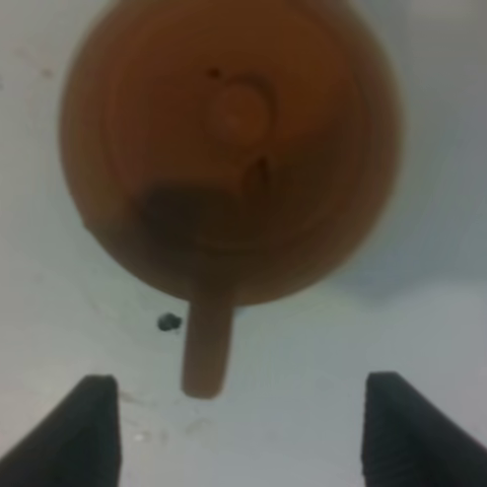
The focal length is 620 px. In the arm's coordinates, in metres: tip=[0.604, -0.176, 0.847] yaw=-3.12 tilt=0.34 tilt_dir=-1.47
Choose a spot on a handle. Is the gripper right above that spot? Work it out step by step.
Handle: at (205, 349)
Going straight down, the gripper lands at: (225, 317)
Error right in the image ≈ -0.007 m
Error up in the image ≈ -0.011 m
Image right, in the arm's axes = (cos(yaw), sin(yaw)) = (cos(-3.12), sin(-3.12)) = (-1.000, -0.022)
Image up, in the arm's axes = (-sin(yaw), cos(yaw)) = (0.022, -1.000)
Move = error right · image right + error up · image up = -0.007 · (-1.000, -0.022) + (-0.011) · (0.022, -1.000) = (0.007, 0.011) m
New position = tip + move = (0.604, -0.176) + (0.007, 0.011) = (0.611, -0.165) m
Length of the move = √(0.007² + 0.011²) = 0.013 m
Lined up (within 0.02 m)? 0.013 < 0.02, so yes
